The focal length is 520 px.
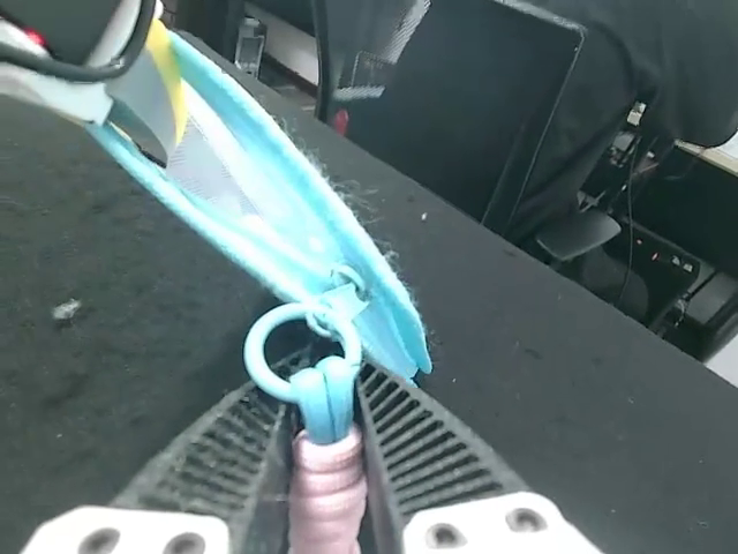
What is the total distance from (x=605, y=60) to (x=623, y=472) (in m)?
0.544

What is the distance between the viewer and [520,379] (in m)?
0.331

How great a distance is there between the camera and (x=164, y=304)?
290 millimetres

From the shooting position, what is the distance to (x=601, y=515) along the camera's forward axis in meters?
0.271

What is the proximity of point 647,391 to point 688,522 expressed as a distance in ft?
0.304

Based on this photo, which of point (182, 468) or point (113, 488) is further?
point (113, 488)

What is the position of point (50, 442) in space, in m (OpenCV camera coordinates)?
(-0.128, 0.070, 0.216)

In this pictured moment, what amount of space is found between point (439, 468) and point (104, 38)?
117 mm

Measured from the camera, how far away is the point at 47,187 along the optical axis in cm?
33.5

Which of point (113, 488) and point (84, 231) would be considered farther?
point (84, 231)

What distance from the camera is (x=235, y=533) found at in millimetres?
78

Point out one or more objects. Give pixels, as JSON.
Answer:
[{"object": "slider", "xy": [347, 286]}, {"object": "pouch", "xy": [266, 196]}]

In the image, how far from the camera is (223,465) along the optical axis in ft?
0.299

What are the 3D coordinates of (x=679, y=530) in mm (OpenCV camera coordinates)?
(170, 137, 278)

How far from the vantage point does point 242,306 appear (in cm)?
30.5

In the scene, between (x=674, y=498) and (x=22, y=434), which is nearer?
(x=22, y=434)

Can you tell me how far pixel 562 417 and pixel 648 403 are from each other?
0.077 metres

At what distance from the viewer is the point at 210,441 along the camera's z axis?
9.6 cm
